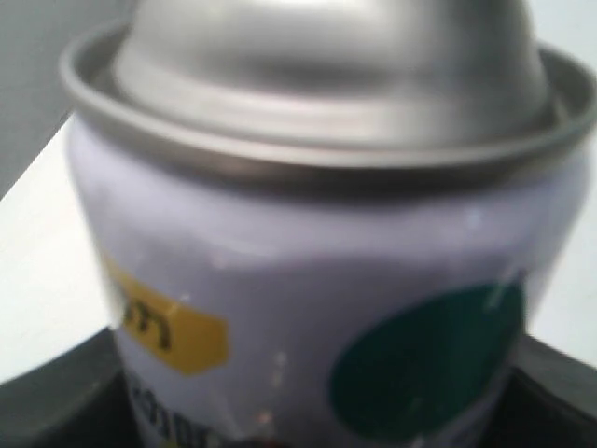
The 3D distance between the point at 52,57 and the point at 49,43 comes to 1.9 centimetres.
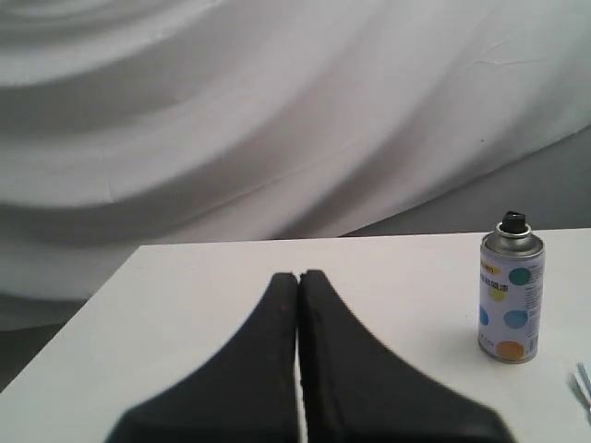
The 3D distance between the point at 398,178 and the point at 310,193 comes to 19.4 centimetres.
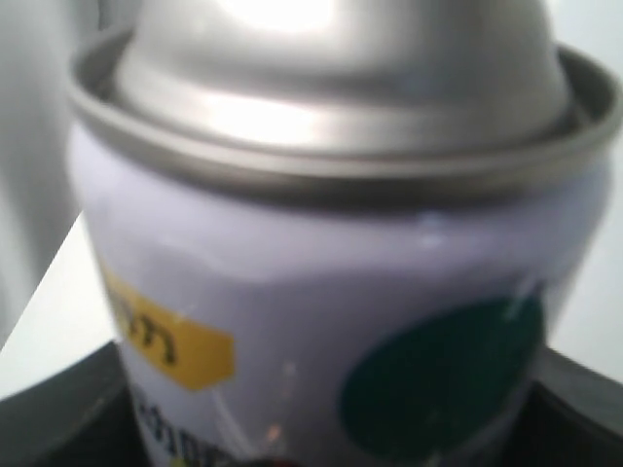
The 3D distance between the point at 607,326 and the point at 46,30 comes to 64.4 centimetres.
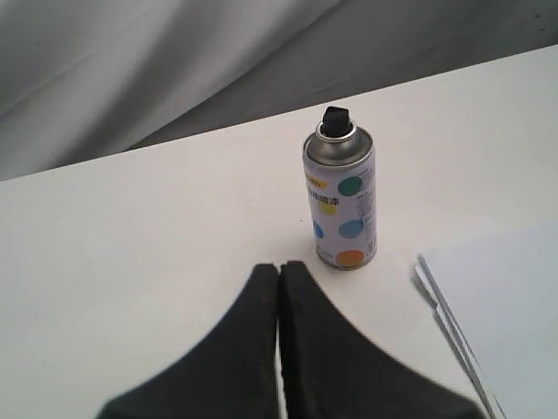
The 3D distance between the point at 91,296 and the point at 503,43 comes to 91.5 centimetres.
